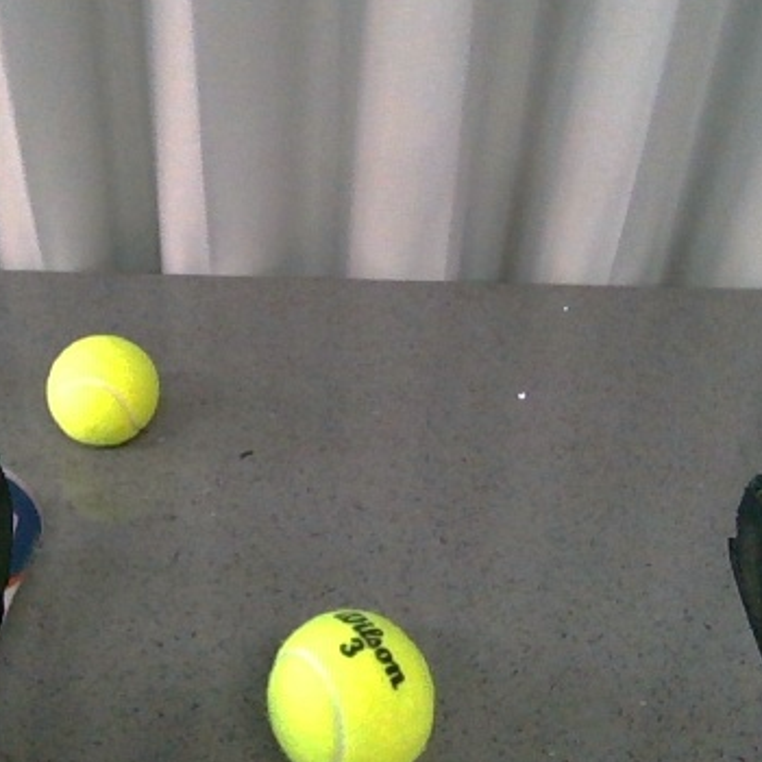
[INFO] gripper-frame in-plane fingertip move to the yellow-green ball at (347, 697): 0.01 m to the right, 0.22 m down
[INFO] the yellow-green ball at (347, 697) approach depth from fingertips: 0.13 m
